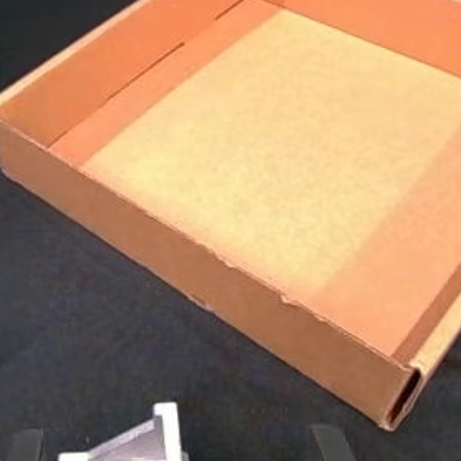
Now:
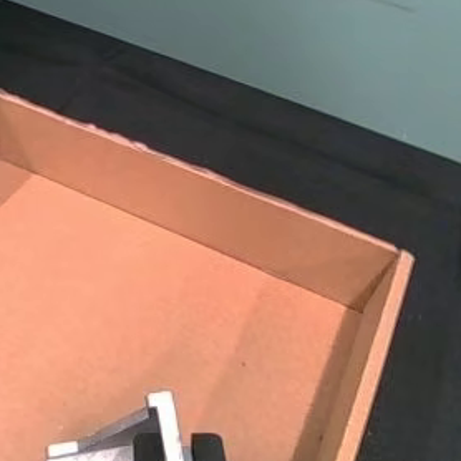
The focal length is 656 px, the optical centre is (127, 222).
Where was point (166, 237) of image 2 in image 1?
[396, 57]
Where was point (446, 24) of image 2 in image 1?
out of view
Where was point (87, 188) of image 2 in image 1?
[328, 18]
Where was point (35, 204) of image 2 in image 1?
[284, 29]
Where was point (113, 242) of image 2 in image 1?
[350, 58]
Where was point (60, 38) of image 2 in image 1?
out of view
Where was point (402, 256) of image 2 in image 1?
out of view
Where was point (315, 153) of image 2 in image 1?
out of view
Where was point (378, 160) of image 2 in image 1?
out of view
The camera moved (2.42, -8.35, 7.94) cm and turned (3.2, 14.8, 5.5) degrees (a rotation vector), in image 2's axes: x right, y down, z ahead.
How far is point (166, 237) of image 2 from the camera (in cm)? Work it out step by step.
Match in image 1: (396, 57)
Lens distortion: small
Without the rotation = (396, 57) rotated by (-3.2, -14.8, -5.5) degrees = (198, 90)
Parallax in y = 90 - 237 = -147 px
Pixels from centre = 90 - 222 = -132 px
Depth = (focal length * move down - pixels from centre * move ahead) / parallax = (656 * (-8.35) - (-132) * 7.94) / (-147) = (-5477.6 - (-1048.08)) / (-147) = -4429.52 / (-147) = 30.1 cm
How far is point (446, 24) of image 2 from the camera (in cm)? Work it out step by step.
Match in image 1: out of view, so can't triangulate
Estimated depth: about 57.4 cm
